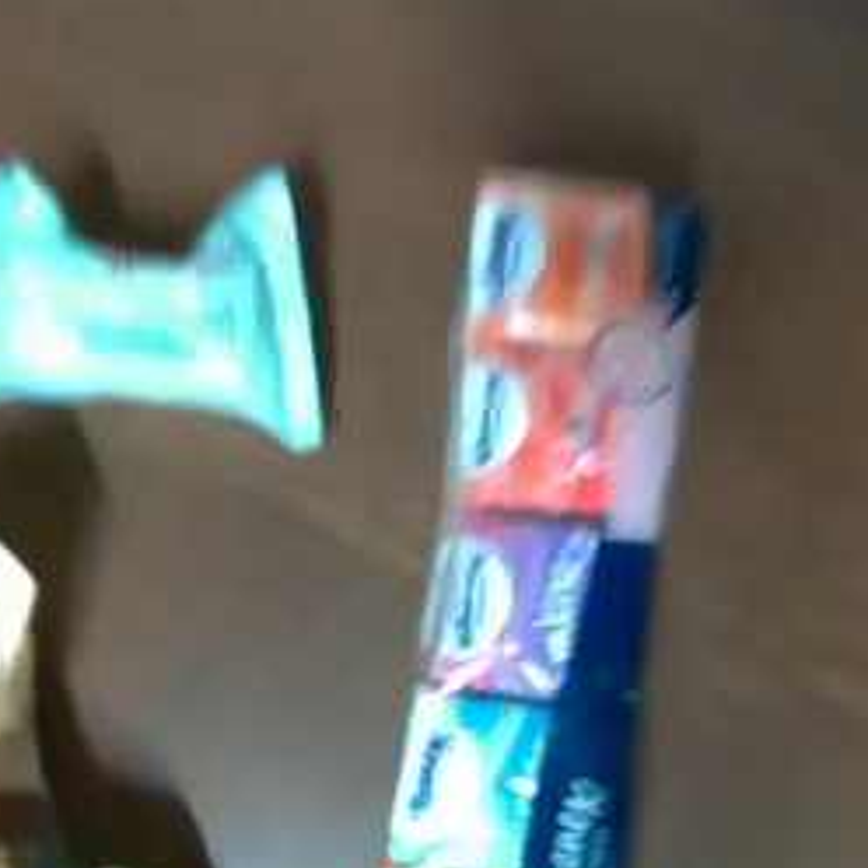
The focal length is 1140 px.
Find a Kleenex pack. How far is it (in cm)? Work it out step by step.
Location: (547, 607)
Edge pixels: (427, 604), (645, 633)
Size in the image = √((645 − 427)² + (633 − 604)²) = 220 px
Real size ≈ 6.7 cm
Depth = focal length × real size / size in the image = 1140 × 6.7 / 220 = 34.7 cm
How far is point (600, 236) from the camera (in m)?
0.36
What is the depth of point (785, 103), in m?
0.42
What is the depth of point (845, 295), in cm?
41.1
